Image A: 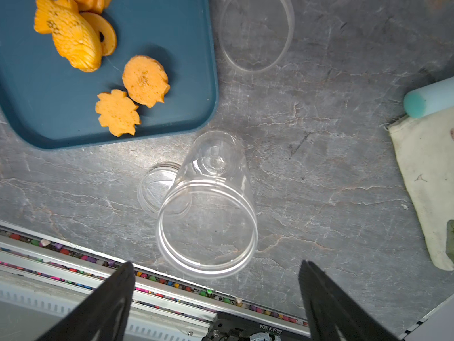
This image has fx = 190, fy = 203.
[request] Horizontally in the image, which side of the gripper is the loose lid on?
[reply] Left.
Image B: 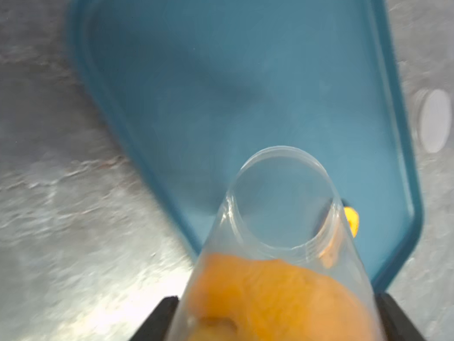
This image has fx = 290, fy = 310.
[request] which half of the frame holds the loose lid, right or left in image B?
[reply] Right.
